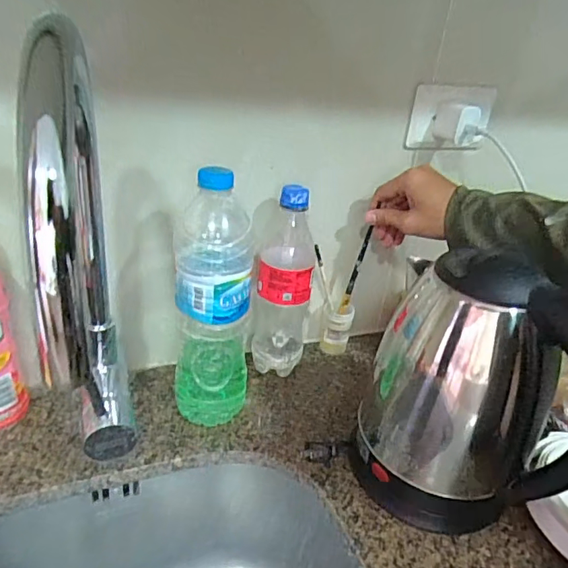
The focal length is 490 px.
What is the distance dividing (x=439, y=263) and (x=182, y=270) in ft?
0.744

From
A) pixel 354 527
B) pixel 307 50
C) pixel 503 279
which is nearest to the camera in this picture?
pixel 503 279

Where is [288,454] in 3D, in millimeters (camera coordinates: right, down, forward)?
(5, 178, 509)

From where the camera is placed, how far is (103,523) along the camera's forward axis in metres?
0.590

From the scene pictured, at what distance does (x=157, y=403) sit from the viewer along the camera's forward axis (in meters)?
0.549

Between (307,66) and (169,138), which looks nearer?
(169,138)

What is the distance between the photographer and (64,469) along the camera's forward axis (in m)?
0.463

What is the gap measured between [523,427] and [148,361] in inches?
16.17

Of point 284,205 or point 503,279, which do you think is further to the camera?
point 284,205

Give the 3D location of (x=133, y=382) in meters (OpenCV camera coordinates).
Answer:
(-0.179, 0.117, 0.580)

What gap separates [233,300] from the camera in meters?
0.455

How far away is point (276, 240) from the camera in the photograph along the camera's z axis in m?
0.579

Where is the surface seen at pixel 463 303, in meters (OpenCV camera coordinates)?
(0.143, 0.015, 0.388)

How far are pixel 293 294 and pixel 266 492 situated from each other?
0.223 metres

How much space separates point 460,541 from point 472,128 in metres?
0.422

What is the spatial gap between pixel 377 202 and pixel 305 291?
0.437ft

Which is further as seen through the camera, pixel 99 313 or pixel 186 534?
pixel 186 534

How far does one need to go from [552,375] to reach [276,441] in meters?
0.276

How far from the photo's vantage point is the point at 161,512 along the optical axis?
59.8 centimetres

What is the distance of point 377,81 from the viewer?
0.845 metres

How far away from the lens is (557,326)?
14.25 inches

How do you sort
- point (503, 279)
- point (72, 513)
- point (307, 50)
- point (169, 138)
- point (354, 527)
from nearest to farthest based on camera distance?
point (503, 279)
point (354, 527)
point (169, 138)
point (72, 513)
point (307, 50)

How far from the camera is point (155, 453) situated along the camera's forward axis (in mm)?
491
